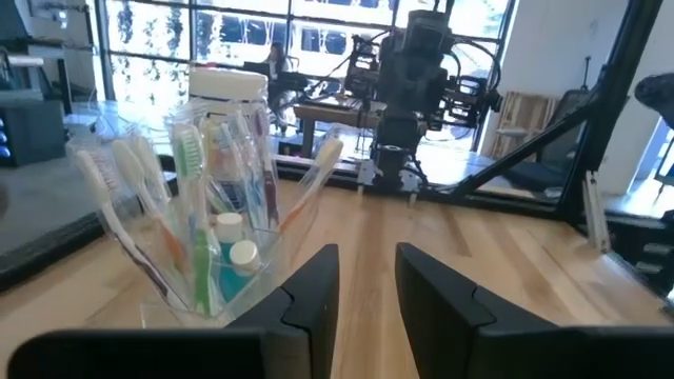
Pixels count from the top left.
How far from the camera would you say the point at (34, 206) is? Reply in plain English.
Answer:
The z-distance from the camera to the point at (34, 206) is 227.0 centimetres.
Checking: how far is the point at (91, 257) from my camera right now? Reply in plain English.
Answer:
The depth of the point at (91, 257) is 39.0 centimetres.
Can you measure the point at (432, 302) to the point at (539, 276)? Reply in plain English.
Answer:
Taking depth into account, the point at (432, 302) and the point at (539, 276) are 47.6 centimetres apart.
